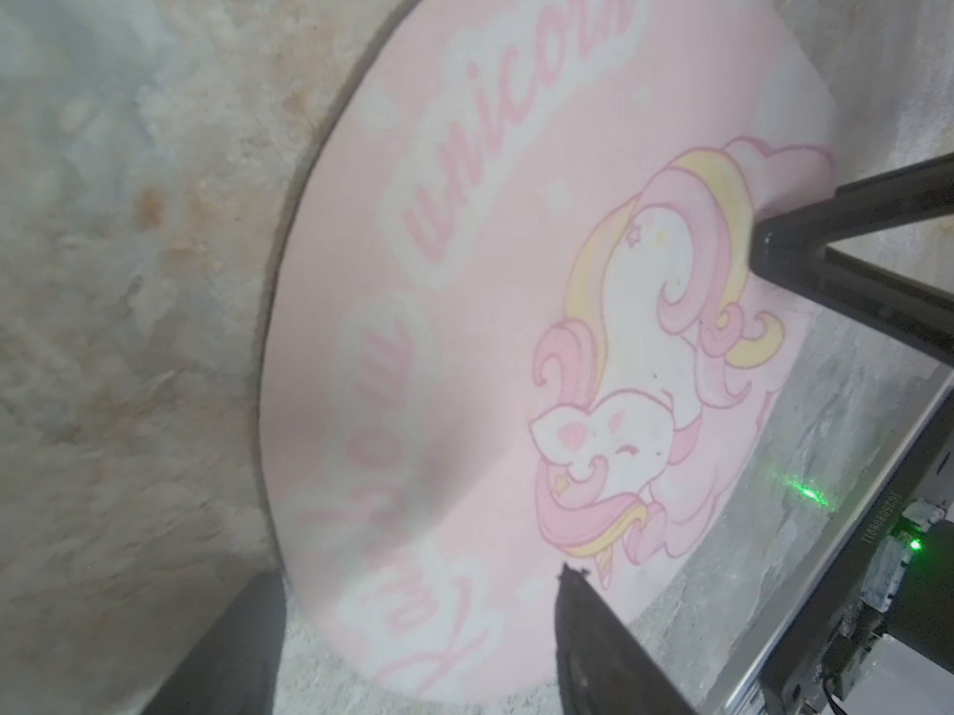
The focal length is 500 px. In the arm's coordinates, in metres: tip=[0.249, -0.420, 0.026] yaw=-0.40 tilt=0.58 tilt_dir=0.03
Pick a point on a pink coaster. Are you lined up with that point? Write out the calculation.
Pink coaster: pixel (534, 346)
Spot straight below the gripper: (401, 538)
Error right in the picture ≈ 0.032 m
Error up in the picture ≈ 0.034 m
Picture right, in the arm's axes = (cos(yaw), sin(yaw)) = (cos(-0.40), sin(-0.40)) = (0.921, -0.389)
Picture up, in the arm's axes = (-sin(yaw), cos(yaw)) = (0.389, 0.921)
Move = error right × picture right + error up × picture up = 0.032 × (0.921, -0.389) + 0.034 × (0.389, 0.921) = (0.043, 0.019) m
Target = tip + move = (0.249, -0.420) + (0.043, 0.019) = (0.292, -0.401) m
Distance to move = √(0.043² + 0.019²) = 0.047 m
Lined up (within 0.02 m)? 0.047 ≥ 0.02, so no
